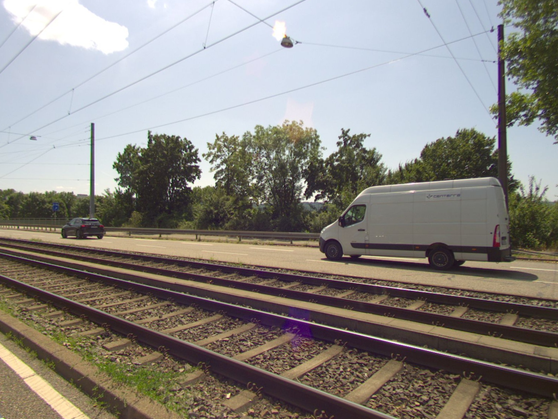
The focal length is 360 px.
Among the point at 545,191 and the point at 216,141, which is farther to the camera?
the point at 216,141

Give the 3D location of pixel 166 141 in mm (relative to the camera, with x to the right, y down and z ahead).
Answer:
(-11945, -6942, 37603)

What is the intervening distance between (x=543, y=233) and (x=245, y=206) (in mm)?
29786

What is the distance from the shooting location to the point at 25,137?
106 feet

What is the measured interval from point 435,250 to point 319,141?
2202 centimetres

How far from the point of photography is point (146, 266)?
11.2 m

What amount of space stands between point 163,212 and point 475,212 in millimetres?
31577

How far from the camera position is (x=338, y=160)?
28.3 metres

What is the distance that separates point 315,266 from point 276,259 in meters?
2.72

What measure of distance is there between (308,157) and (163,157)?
1472 centimetres

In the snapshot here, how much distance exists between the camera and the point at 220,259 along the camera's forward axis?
1375cm

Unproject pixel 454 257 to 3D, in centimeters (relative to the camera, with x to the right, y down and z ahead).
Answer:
(520, 139, 1118)

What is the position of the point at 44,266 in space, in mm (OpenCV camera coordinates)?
(-6927, 1619, 10263)

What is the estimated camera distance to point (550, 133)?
22.4 meters

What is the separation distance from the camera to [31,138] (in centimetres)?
3261

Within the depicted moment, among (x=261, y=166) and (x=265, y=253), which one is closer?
(x=265, y=253)

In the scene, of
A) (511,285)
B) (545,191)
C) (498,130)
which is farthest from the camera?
(498,130)

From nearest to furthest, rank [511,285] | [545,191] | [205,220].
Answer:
[511,285]
[545,191]
[205,220]

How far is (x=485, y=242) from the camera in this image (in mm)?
10681

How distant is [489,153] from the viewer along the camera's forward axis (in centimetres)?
3734

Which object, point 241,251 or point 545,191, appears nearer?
point 545,191

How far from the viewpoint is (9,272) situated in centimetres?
989

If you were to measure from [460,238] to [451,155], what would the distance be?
2803cm
